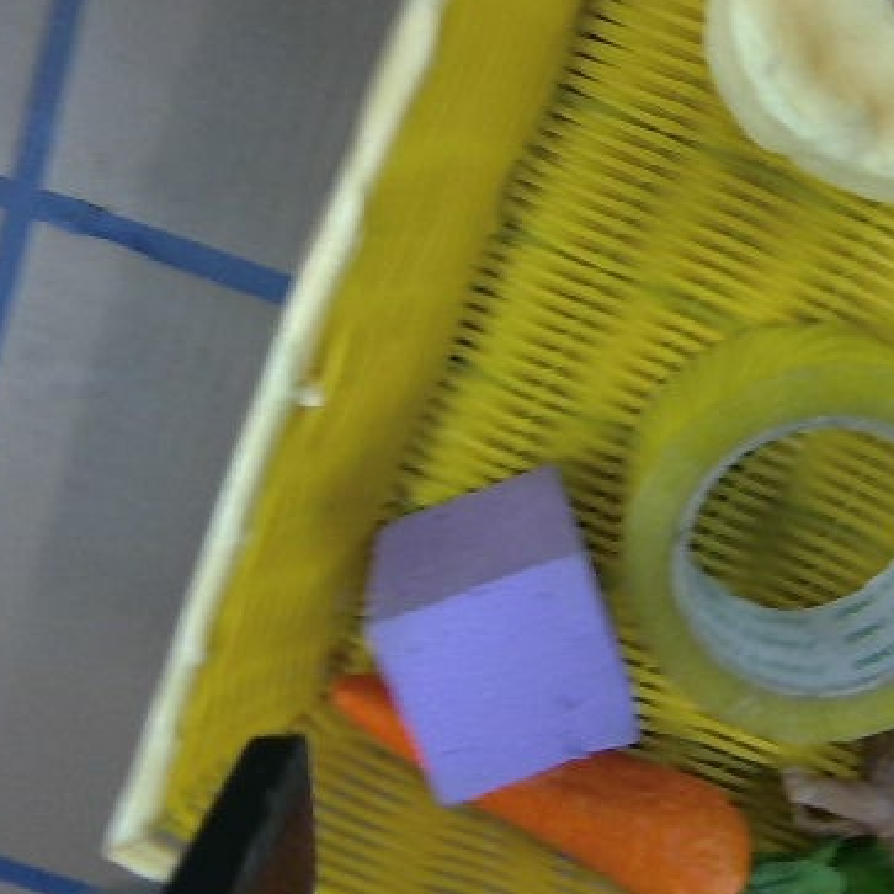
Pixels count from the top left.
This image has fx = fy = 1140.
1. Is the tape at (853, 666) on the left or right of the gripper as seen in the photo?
right
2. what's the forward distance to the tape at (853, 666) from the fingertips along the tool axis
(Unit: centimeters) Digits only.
16.5
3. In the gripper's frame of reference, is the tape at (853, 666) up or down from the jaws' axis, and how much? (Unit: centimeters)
5.2 down
